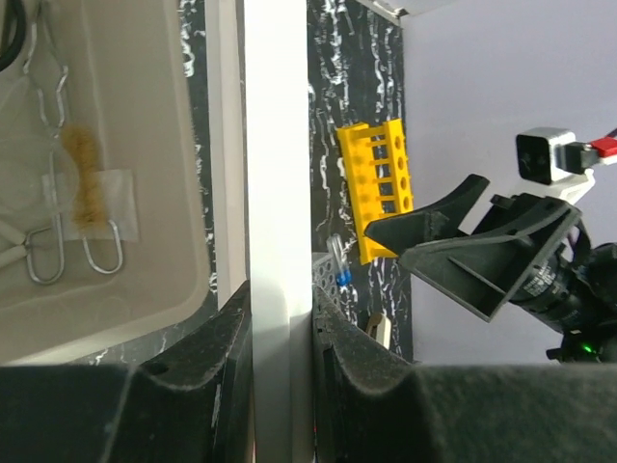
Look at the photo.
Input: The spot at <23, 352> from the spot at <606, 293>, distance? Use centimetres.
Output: 41.4 cm
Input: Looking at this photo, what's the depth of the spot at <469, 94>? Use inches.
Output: 32.4 in
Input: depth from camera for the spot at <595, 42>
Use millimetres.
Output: 700 mm
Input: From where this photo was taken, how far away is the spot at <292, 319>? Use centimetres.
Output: 10.9 cm
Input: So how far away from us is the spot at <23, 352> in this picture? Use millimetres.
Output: 216 mm
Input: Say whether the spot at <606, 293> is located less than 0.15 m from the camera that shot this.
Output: no
